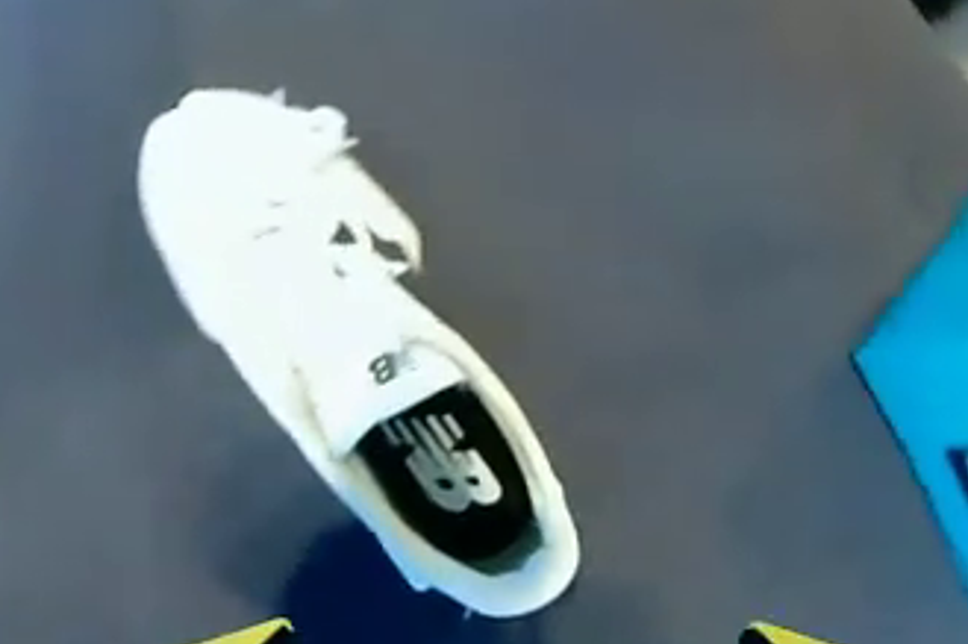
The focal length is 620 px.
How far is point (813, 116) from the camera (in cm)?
36.7
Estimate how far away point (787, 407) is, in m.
0.36
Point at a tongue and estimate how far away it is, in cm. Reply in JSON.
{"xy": [383, 383], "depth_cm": 20.5}
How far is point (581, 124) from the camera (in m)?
0.33
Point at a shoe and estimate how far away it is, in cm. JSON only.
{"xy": [286, 251], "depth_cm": 22.6}
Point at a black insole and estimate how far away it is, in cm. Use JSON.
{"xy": [442, 463], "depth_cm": 27.9}
